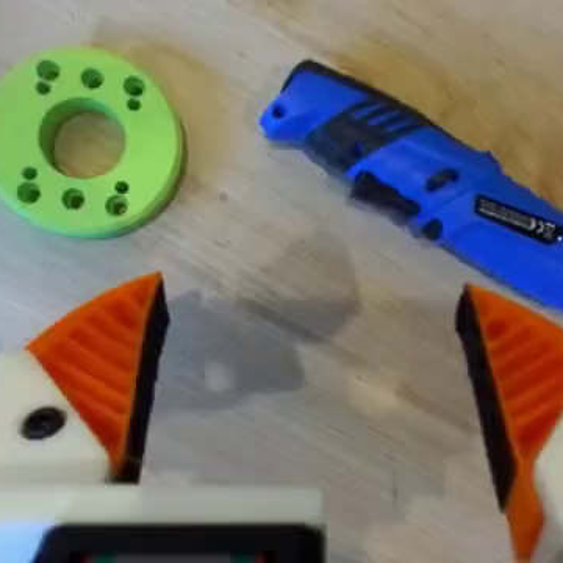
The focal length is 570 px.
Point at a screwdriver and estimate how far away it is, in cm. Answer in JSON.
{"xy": [418, 174], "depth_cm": 27.0}
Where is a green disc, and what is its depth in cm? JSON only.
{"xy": [74, 80], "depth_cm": 26.5}
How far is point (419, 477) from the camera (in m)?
0.304
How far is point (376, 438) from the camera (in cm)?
30.1
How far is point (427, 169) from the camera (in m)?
0.270
